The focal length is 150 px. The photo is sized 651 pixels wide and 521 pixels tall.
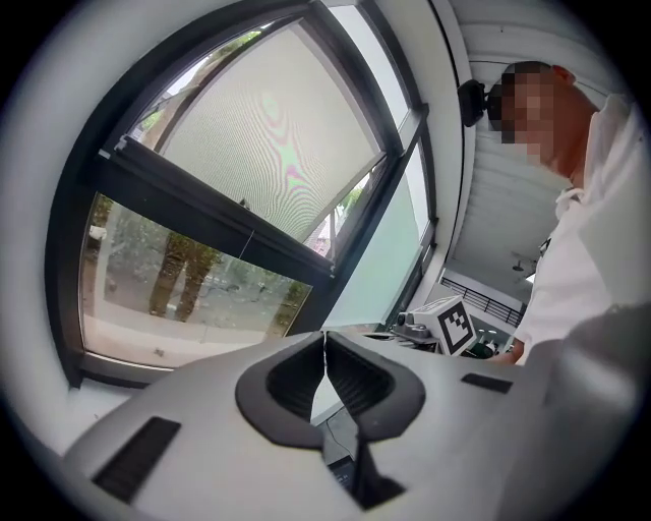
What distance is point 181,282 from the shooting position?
0.464m

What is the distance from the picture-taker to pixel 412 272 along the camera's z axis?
2.000 m

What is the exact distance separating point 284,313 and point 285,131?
87.9 centimetres

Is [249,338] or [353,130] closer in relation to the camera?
[353,130]

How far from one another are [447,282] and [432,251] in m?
1.434

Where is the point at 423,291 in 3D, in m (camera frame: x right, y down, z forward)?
(1.899, 0.623, 2.586)

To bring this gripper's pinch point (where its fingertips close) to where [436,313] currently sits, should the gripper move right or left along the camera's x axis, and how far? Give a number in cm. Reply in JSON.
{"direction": "right", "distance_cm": 12.4}

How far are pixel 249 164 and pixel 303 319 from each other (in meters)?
0.748

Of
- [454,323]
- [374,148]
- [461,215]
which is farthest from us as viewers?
[461,215]

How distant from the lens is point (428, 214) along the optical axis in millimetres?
1955

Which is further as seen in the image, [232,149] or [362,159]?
[362,159]

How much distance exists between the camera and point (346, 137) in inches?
26.10

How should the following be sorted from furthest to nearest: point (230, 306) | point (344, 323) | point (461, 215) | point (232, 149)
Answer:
1. point (461, 215)
2. point (344, 323)
3. point (230, 306)
4. point (232, 149)

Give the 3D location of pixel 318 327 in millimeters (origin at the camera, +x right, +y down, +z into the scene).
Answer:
(-23, 341, 728)

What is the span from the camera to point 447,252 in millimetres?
2608

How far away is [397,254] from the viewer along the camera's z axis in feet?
4.848

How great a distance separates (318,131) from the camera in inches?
23.06

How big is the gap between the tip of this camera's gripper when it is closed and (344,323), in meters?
1.197

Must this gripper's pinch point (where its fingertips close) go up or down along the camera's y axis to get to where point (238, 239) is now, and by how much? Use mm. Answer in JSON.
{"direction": "up", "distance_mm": 104}

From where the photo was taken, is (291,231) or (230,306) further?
(291,231)

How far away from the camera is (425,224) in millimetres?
2045

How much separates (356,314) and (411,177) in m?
1.353

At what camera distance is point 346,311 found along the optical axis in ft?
3.755

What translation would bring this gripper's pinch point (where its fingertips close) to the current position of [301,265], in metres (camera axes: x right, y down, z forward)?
(-0.088, -0.030, 0.447)

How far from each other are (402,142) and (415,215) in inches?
34.80

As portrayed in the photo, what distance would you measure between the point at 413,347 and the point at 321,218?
79.1 centimetres

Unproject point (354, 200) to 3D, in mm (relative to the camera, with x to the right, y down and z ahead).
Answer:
(173, -324, 819)
